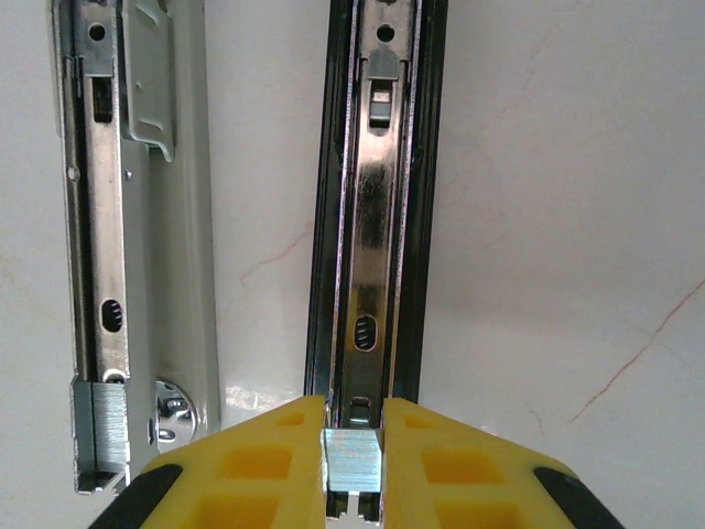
Tell me how much more distant the surface at (487,300) is than the staple strip seen at (353,461). Use a full sentence. -> Subtracting the depth of the staple strip seen at (353,461) from that of the surface at (487,300) gives 1.5 inches.
What's the range from the camera to the black stapler seen at (375,220)? Use a full sentence. -> The black stapler seen at (375,220) is at a depth of 4.0 inches.
Using depth, how far is the black stapler seen at (375,220) from the staple strip seen at (353,461)? Use a full sentence. -> The distance of the black stapler seen at (375,220) from the staple strip seen at (353,461) is about 2.1 inches.
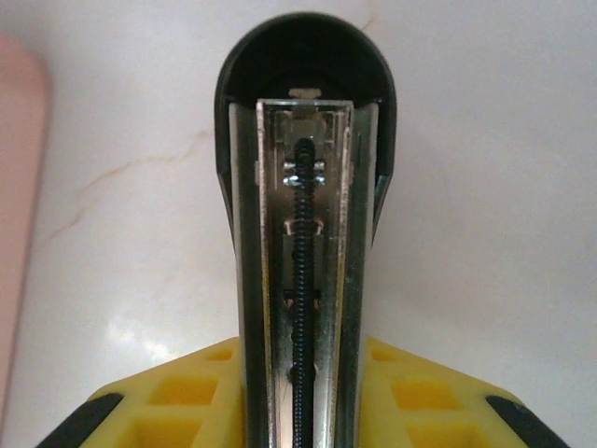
Tell me how much more distant the surface at (203,210) is than the stapler seen at (303,234). Use a full sentence. -> Subtracting the depth of the stapler seen at (303,234) from that of the surface at (203,210) gives 2.3 inches.
What's the range from the camera to the surface at (128,413)? Tell me briefly. -> The surface at (128,413) is at a depth of 2.3 inches.
Using depth, how far is the stapler seen at (303,234) from the surface at (203,210)? Use a full sentence. -> The distance of the stapler seen at (303,234) from the surface at (203,210) is about 2.6 inches.
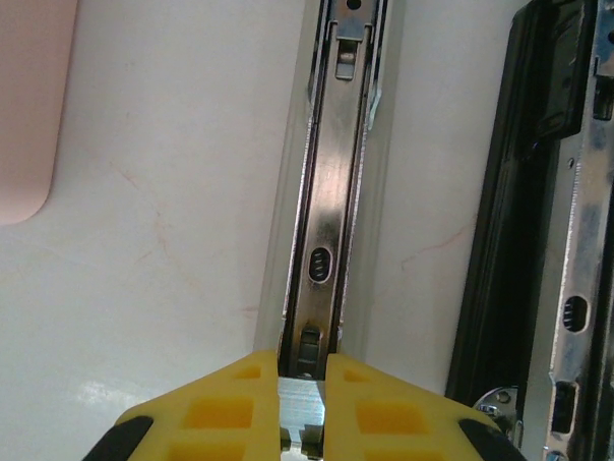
What's the range from the camera to the magazine channel seen at (331,191)? Use a full sentence. -> The magazine channel seen at (331,191) is at a depth of 4.1 inches.
Using depth, how far is the magazine channel seen at (331,191) from the small silver staple strip seen at (306,405)? Use a full sentence. -> The distance of the magazine channel seen at (331,191) from the small silver staple strip seen at (306,405) is about 2.1 inches.
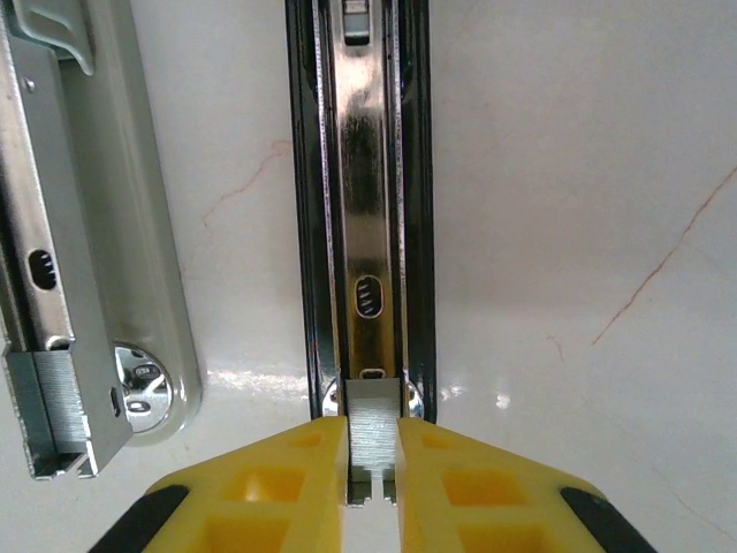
What's the range from the camera to the pale stapler seen at (81,230)? Use a full sentence. -> The pale stapler seen at (81,230) is at a depth of 4.0 inches.
Using depth, how far is the single staple strip seen at (371,421) from the pale stapler seen at (81,230)? Use a full sentence. -> The distance of the single staple strip seen at (371,421) from the pale stapler seen at (81,230) is about 3.1 inches.
